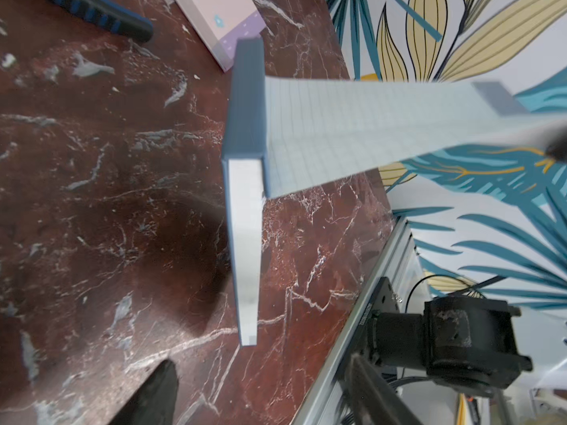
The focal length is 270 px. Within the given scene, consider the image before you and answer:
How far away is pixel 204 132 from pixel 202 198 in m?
0.056

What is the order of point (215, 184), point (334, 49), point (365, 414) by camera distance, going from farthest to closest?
point (334, 49), point (215, 184), point (365, 414)

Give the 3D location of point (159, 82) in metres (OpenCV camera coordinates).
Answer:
(-0.095, -0.093, 0.200)

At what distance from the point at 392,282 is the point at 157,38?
1.544 feet

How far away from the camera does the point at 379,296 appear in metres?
0.415

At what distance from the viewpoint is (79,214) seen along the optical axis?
0.143 metres

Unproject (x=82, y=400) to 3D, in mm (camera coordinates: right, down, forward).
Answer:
(-105, 91, 129)

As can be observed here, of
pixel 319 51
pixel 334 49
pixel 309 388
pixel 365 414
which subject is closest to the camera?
pixel 365 414

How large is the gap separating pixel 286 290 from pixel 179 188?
0.142 meters

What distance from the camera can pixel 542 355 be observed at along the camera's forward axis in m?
0.264

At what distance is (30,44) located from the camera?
0.457 feet

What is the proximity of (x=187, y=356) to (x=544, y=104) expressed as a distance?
1.963 feet

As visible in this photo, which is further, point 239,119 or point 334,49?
point 334,49

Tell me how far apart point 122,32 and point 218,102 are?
0.087 metres

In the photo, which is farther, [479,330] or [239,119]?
[479,330]

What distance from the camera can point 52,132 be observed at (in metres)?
0.140

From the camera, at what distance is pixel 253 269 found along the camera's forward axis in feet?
0.369

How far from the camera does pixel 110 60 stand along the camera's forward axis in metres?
0.174

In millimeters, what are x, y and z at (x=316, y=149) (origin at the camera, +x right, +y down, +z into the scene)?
(12, -22, 104)

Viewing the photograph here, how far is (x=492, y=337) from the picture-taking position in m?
0.285

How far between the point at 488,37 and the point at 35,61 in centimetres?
58.9

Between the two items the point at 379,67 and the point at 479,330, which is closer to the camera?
the point at 479,330

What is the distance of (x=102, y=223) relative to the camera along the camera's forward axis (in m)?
0.151
